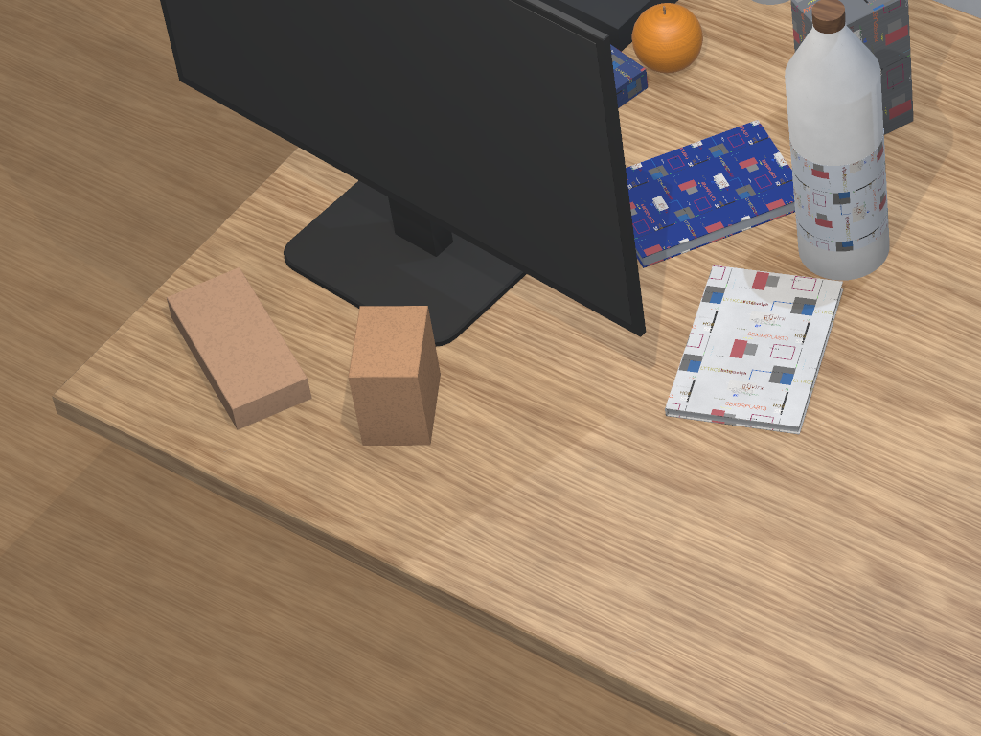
How much distance separates the camera from the monitor seen at (435,145)? Measure in feet.
Answer: 11.6
Where along the depth axis is the bottle seen at (837,149), counting from the camera? Measure in feet.
Answer: 11.4
distance camera the box seen at (239,348)
Measure in feet.
Answer: 11.8
Say the depth of the surface at (248,669). Measure in feet.
Answer: 14.5
how far away is the surface at (277,571) from the camera in this shot
Measure in feet.
Answer: 14.8
how far is it the monitor seen at (435,145) to the bottle seen at (837,149)
Measure in feet.
Answer: 1.2
